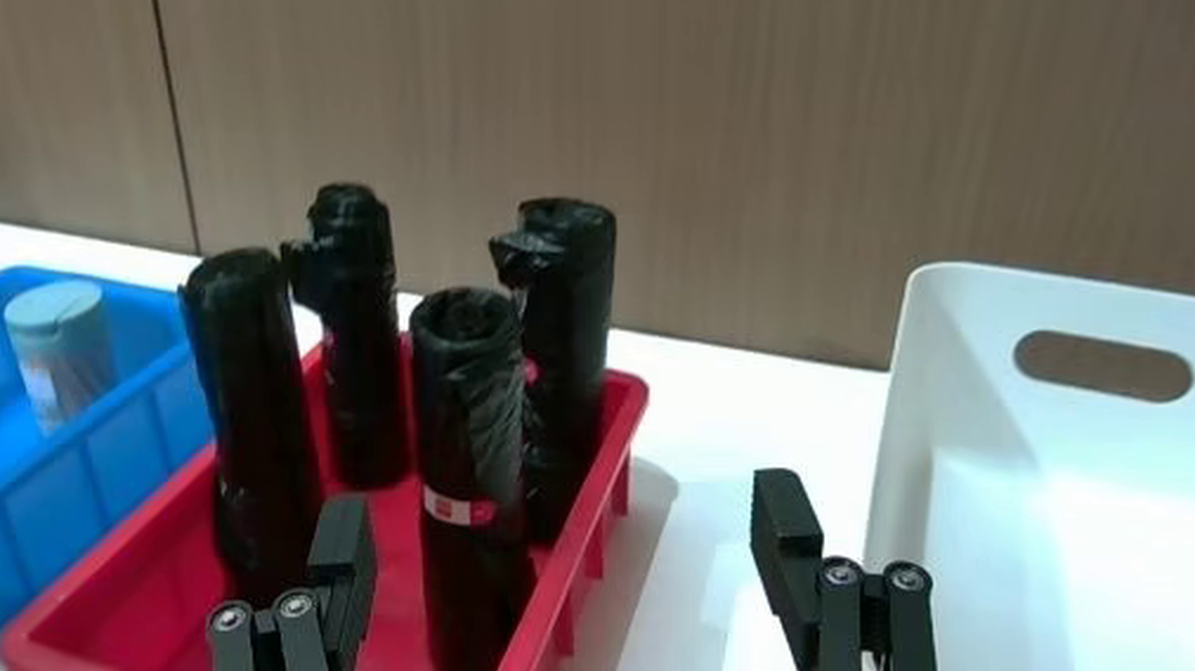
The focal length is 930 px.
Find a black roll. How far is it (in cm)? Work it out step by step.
Position in the image: (239, 313)
Endpoints: (217, 433), (308, 419)
Apparent size = √((308 - 217)² + (433 - 419)²) = 92 px
Physical size ≈ 3.7 cm
Distance from the camera = focal length · physical size / apparent size = 930 · 3.7 / 92 = 37.4 cm
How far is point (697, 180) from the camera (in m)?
0.596
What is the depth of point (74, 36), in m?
0.723
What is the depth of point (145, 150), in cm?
74.3
